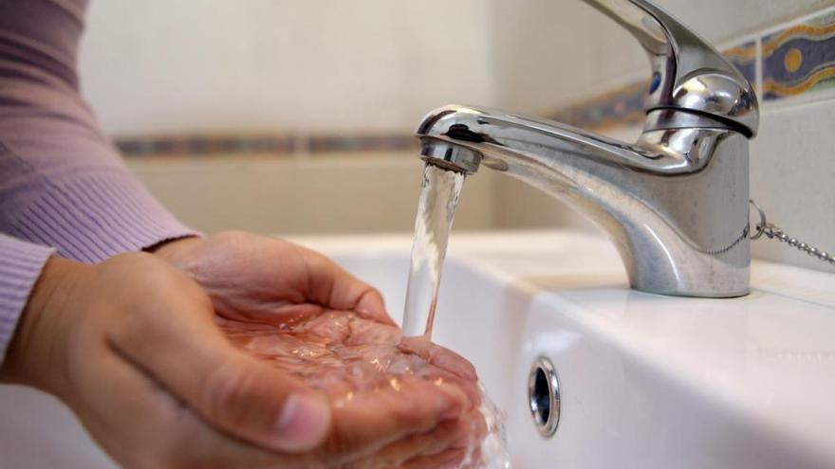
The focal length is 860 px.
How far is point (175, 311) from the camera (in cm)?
27.4
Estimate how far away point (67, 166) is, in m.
0.45
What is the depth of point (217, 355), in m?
0.26
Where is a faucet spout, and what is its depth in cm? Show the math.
Position in the image: (622, 189)
Opposite edges: (429, 115), (748, 243)
Span in the image = sqrt((748 - 429)^2 + (243 - 115)^2) = 344 px
True span ≈ 13.5 cm
Distance from the camera = focal length * true span / span in the image = 860 * 13.5 / 344 = 33.8 cm
